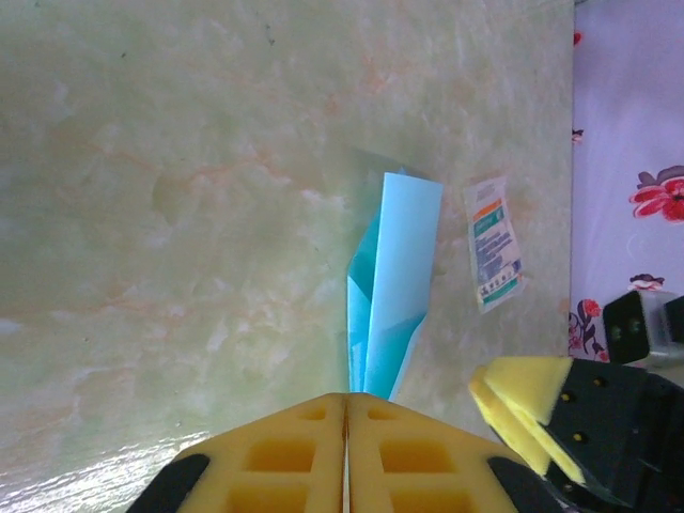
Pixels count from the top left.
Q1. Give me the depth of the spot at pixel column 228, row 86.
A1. It's roughly 7.7 in from the lens.

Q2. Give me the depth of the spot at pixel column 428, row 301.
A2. It's roughly 12.6 in from the lens.

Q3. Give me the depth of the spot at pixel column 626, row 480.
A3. It's roughly 7.1 in from the lens.

